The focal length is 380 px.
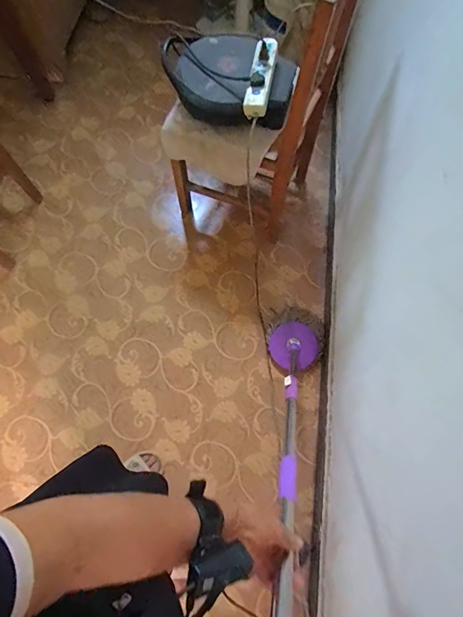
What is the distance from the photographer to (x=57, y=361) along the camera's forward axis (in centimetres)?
123.5

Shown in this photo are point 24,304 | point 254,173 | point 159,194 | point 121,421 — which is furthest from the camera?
point 159,194

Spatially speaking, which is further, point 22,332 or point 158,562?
point 22,332

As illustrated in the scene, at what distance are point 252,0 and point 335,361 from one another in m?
1.515

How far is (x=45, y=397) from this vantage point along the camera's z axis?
120.3cm

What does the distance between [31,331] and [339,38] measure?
4.054 ft

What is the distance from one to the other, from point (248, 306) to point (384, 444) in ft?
2.154

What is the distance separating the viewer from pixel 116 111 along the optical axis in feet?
5.062

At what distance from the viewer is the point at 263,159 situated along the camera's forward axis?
103.5 centimetres

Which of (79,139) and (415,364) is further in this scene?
(79,139)

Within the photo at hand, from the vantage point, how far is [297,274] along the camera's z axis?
1335 mm

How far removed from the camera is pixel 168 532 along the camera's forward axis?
14.36 inches

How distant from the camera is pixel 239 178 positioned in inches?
42.53

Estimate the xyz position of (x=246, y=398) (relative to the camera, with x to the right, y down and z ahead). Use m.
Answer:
(0.048, 0.288, 1.204)

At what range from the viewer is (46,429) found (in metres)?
1.174

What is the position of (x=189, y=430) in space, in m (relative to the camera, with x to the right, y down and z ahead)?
(-0.132, 0.383, 1.180)

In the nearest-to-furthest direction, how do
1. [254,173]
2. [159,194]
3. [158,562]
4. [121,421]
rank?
[158,562]
[254,173]
[121,421]
[159,194]

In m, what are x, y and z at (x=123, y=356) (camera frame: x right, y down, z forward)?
(-0.359, 0.159, 1.254)

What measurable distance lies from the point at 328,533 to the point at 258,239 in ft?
3.102

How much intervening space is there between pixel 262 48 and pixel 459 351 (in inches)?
32.44

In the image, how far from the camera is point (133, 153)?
1508 millimetres

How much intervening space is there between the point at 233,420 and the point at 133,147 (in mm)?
1128

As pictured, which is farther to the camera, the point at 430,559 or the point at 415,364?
the point at 415,364
